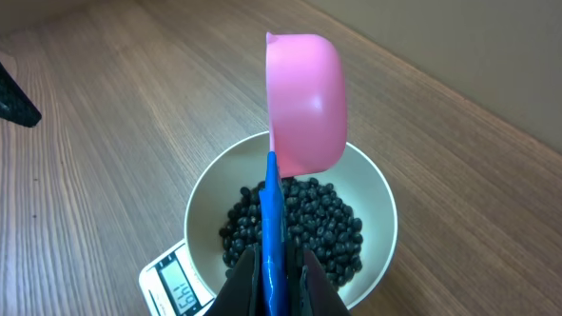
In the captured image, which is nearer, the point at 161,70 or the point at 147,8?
the point at 161,70

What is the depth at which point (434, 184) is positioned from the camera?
35.9 cm

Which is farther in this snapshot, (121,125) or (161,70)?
(161,70)

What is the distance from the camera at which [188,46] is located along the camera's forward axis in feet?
1.881

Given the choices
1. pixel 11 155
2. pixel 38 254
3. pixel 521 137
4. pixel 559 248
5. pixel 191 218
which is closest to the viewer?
pixel 191 218

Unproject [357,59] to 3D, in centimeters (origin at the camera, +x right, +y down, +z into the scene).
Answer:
(12.5, -16.2, 50.4)

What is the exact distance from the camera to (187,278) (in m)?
0.304

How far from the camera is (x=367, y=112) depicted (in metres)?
0.434

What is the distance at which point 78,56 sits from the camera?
0.590 meters

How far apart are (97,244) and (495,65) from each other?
1.733ft

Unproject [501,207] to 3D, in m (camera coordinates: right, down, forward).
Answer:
(0.242, 0.054, 0.336)

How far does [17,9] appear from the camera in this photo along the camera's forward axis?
0.652 metres

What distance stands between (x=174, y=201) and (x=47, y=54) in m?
0.482

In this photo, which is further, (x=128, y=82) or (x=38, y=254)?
(x=128, y=82)

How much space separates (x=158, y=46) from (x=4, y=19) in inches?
14.71

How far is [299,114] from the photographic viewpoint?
0.372 ft

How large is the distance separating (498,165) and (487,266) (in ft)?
0.427

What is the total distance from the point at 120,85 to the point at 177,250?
13.61 inches

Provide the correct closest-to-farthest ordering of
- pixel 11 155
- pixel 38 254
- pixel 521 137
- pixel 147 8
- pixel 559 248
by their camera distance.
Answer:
pixel 559 248 < pixel 38 254 < pixel 521 137 < pixel 11 155 < pixel 147 8

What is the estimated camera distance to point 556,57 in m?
0.323

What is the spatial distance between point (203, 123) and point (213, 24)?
269 mm

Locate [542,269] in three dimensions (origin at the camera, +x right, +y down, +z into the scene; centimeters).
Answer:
(25.1, 10.7, 29.6)

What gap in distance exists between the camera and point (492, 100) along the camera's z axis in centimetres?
40.9
